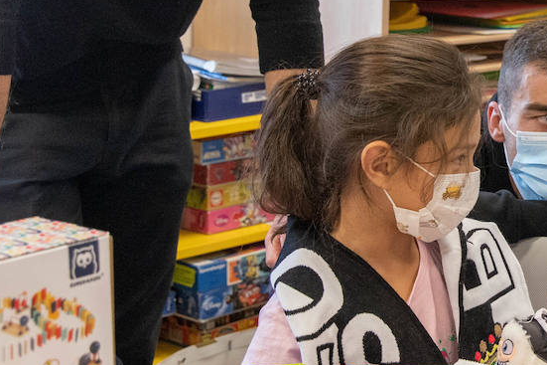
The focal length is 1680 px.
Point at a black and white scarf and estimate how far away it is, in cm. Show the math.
Location: (383, 317)
Endpoints: (271, 300), (525, 289)
Span in the image = √((525 − 271)² + (300 − 289)²) = 254 px
True span ≈ 26.3 cm
Distance = focal length × true span / span in the image = 1680 × 26.3 / 254 = 174.0 cm
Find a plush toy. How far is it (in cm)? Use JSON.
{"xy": [537, 336], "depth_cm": 175.1}
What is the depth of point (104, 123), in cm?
194.6
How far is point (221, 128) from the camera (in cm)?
274.4
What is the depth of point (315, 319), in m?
1.705
